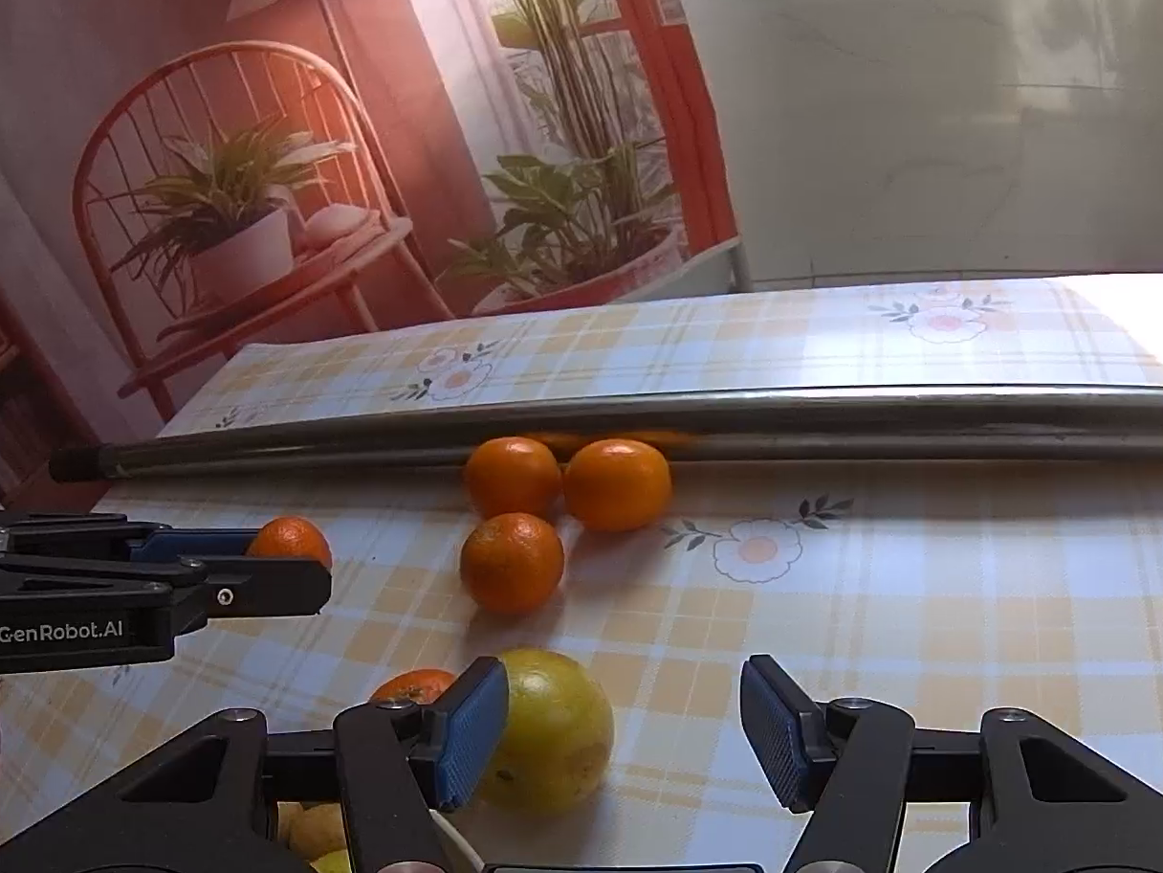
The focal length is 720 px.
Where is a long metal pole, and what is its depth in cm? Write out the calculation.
Location: (796, 423)
Edge pixels: (735, 390), (736, 459)
Size in the image = √((736 - 735)² + (459 - 390)²) = 69 px
True size ≈ 2.6 cm
Distance from the camera = focal length · true size / size in the image = 720 · 2.6 / 69 = 27.1 cm
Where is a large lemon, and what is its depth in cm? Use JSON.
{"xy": [557, 743], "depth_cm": 17.5}
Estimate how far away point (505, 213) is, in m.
0.95
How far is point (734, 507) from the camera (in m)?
0.27
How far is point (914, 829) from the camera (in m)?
0.16
